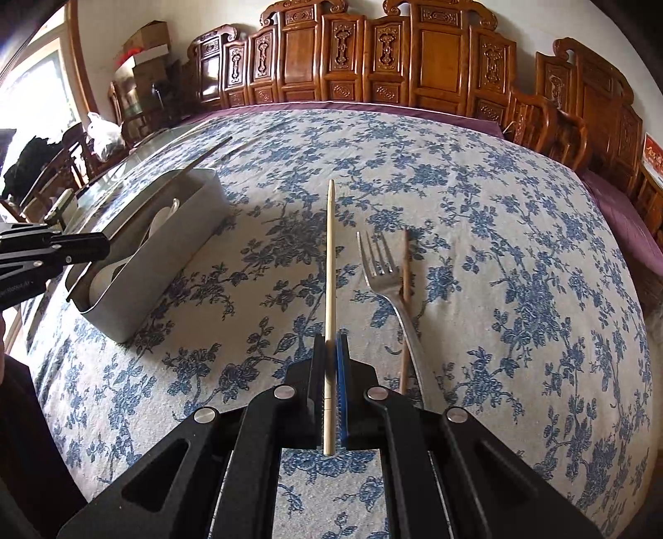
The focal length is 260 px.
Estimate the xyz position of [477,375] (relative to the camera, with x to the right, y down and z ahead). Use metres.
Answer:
(0.100, 0.065, 0.143)

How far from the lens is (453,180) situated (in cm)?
28.8

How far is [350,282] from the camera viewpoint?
201 millimetres

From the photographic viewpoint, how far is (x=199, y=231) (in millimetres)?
236

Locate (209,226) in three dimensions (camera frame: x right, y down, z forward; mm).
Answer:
(-129, -57, 247)

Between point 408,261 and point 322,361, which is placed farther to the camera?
point 408,261

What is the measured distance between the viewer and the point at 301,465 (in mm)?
120

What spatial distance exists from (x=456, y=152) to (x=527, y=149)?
24.4 cm

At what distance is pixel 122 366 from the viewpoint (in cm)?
16.3

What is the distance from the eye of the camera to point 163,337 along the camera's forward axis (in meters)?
0.180

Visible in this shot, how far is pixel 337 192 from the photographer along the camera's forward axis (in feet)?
0.924

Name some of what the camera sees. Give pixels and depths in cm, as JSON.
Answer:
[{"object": "pale chopstick", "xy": [330, 265], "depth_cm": 15.5}]

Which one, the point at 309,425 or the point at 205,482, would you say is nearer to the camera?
the point at 205,482

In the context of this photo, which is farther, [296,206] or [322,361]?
[296,206]

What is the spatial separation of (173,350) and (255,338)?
7.4 cm

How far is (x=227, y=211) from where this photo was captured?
0.878 feet

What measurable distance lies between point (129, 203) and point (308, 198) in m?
0.230

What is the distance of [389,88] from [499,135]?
1.759ft
